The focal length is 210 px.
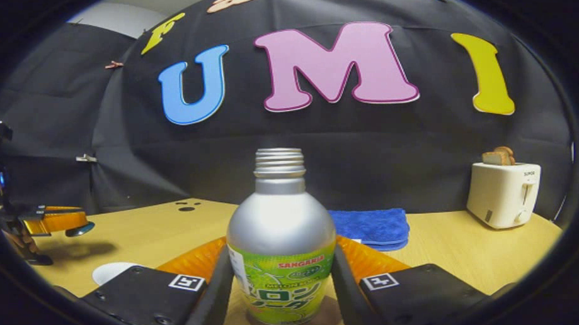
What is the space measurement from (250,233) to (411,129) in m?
0.421

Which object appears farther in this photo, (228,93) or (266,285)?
(228,93)

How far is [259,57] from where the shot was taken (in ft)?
1.518

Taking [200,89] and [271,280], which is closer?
[271,280]

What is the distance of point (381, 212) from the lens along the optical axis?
0.408 metres

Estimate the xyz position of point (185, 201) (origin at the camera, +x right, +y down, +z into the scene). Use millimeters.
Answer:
(-380, 162, 650)

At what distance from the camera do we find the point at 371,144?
418 mm

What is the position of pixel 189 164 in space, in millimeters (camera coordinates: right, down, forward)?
(-325, 7, 593)

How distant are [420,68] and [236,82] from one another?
1.541 feet

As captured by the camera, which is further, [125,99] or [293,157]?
[125,99]

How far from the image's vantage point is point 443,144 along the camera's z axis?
35.0 centimetres

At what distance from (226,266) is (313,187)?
406mm

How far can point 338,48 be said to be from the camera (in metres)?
0.388

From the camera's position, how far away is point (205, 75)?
50.8cm

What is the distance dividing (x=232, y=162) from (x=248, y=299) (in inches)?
19.70

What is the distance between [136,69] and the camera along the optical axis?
57.4 cm

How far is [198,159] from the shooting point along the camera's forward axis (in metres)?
0.582
